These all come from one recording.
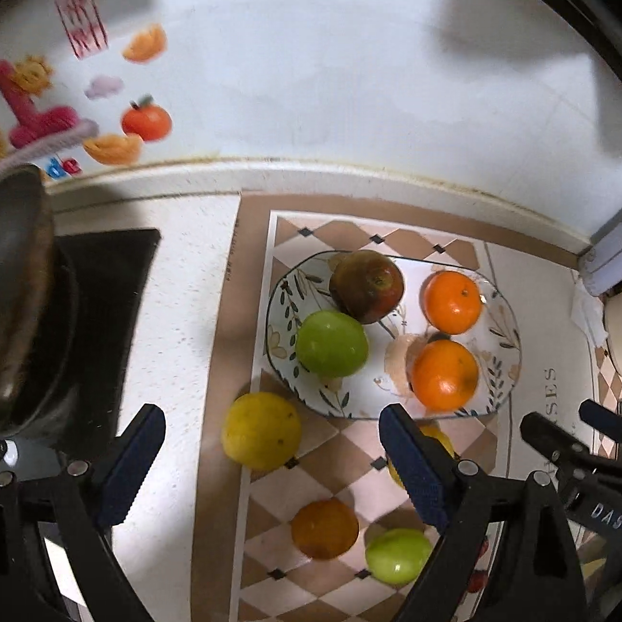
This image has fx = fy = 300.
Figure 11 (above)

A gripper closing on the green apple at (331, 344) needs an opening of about 6 cm.
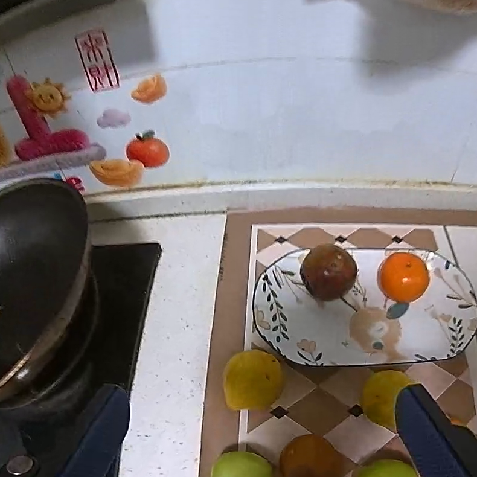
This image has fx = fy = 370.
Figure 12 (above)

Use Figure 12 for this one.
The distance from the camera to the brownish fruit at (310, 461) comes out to 31 cm.
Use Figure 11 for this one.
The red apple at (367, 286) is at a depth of 23 cm.
